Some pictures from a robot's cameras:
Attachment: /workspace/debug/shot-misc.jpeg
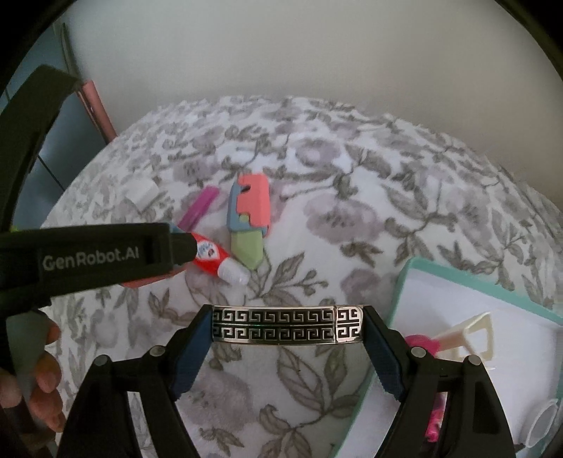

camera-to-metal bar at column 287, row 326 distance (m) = 0.10
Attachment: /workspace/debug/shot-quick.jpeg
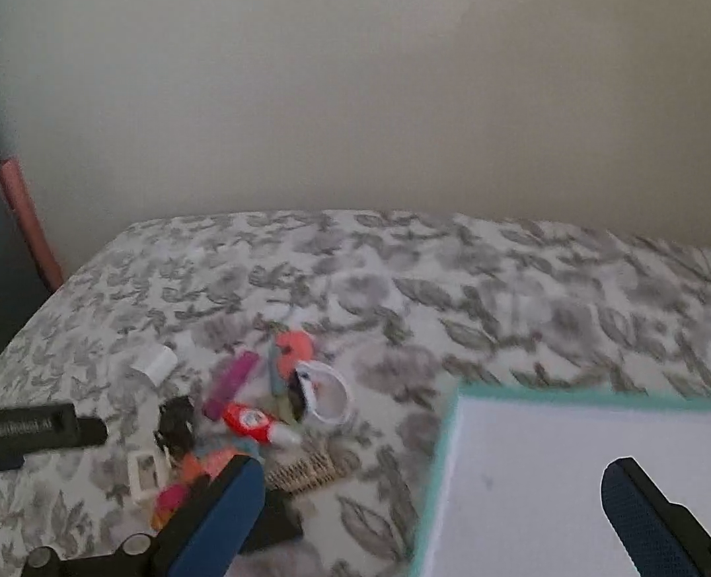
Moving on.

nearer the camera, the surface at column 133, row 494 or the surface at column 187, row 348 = surface at column 133, row 494
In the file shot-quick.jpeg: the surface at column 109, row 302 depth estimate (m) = 0.59
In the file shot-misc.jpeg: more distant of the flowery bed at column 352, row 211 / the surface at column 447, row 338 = flowery bed at column 352, row 211
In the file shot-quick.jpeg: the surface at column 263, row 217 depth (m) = 0.68
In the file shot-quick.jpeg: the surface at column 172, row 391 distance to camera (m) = 0.39
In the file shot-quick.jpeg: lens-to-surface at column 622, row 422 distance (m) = 0.24
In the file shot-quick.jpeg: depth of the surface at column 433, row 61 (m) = 0.47
